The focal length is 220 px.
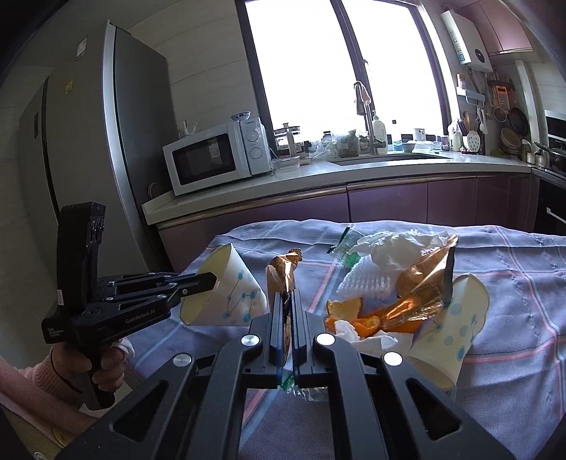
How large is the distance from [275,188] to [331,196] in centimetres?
19.2

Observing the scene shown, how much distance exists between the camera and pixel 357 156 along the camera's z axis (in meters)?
1.097

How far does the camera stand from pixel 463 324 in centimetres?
11.1

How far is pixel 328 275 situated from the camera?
1.053ft

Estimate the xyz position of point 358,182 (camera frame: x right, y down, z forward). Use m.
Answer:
(0.253, -0.215, 0.698)

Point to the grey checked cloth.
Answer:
(513, 254)

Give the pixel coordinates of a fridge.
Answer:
[105,141]

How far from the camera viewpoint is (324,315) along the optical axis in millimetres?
249

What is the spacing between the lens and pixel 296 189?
70.1 centimetres

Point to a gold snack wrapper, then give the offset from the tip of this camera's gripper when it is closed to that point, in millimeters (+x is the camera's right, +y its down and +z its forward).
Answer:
[283,276], offset (-2, -17, 7)

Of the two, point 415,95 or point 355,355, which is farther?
point 415,95

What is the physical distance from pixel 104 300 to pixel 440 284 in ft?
0.859

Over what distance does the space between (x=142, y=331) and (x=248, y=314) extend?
19.8 centimetres

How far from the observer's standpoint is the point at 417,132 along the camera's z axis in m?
1.077

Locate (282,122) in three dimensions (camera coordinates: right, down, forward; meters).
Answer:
(-0.013, -0.771, 1.214)

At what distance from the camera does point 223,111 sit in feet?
3.493

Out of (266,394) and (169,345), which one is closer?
(266,394)

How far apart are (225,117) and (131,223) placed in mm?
821

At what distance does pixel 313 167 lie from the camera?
878mm

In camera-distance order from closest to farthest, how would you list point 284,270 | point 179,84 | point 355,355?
point 355,355 < point 284,270 < point 179,84
